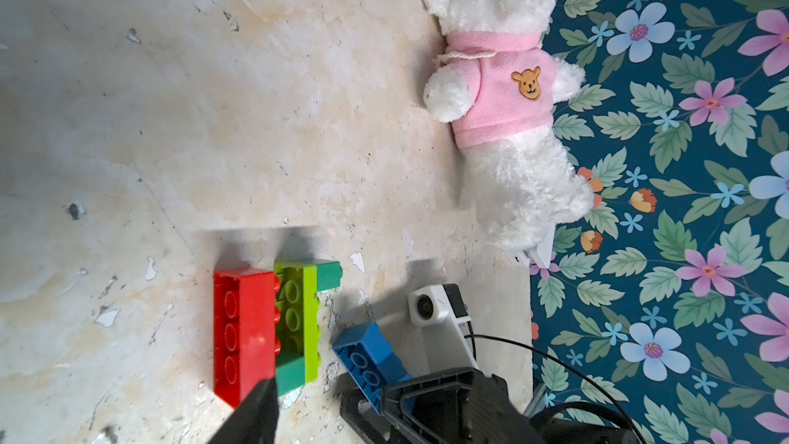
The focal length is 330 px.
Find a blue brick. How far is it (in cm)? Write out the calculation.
Location: (362, 347)
Edges: (352, 377), (392, 350)
Size in pixels = √((392 - 352)² + (377 - 350)²) = 48 px
True size ≈ 3.4 cm
Depth = focal length × true size / size in pixels = 330 × 3.4 / 48 = 23.4 cm
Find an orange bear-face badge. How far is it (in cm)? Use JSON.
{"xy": [526, 78], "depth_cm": 34.5}
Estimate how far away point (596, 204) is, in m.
0.61
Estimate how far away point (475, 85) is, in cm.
33.1
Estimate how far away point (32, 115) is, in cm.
13.3
